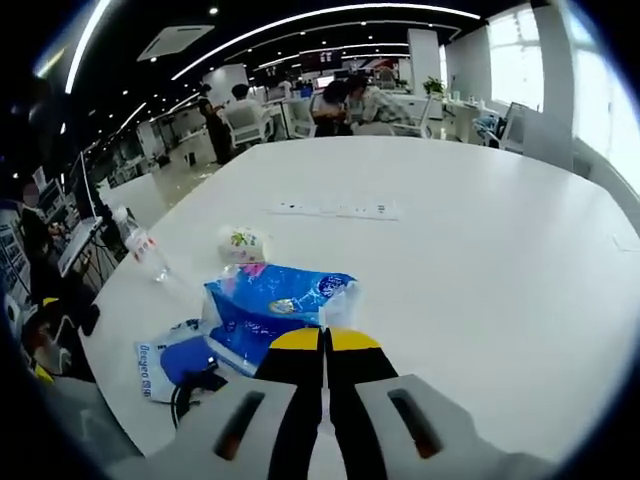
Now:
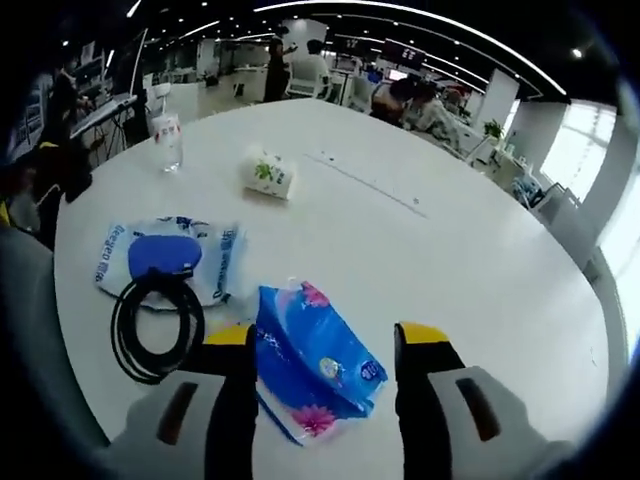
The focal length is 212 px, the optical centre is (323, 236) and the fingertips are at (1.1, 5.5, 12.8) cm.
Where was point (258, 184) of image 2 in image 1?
[235, 253]
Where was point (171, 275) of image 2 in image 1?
[202, 372]
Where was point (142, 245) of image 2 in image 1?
[169, 355]
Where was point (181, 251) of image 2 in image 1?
[201, 350]
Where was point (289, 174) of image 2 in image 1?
[260, 239]
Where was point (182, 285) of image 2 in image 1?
[213, 376]
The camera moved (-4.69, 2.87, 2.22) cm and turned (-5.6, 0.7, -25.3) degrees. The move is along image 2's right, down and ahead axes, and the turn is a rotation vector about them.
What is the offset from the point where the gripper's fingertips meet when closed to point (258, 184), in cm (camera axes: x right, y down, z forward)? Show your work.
In image 1: (235, 253)
Lens distortion: too large to triangulate
Depth by eye ≈ 30.4 cm
Right of the camera ≈ -10.0 cm
Down from the camera ≈ -7.8 cm
From the fingertips = (right, down, depth) - fingertips = (-10.0, -7.8, 30.4) - (1.1, 5.5, 12.8) = (-11.1, -13.3, 17.6) cm
Between the fingers? no
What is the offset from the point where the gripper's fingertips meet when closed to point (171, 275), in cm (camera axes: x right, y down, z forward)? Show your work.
In image 1: (202, 372)
Lens distortion: too large to triangulate
Depth by eye ≈ 16.8 cm
Right of the camera ≈ -15.2 cm
Down from the camera ≈ 3.9 cm
From the fingertips = (right, down, depth) - fingertips = (-15.2, 3.9, 16.8) - (1.1, 5.5, 12.8) = (-16.3, -1.6, 4.0) cm
Between the fingers? no
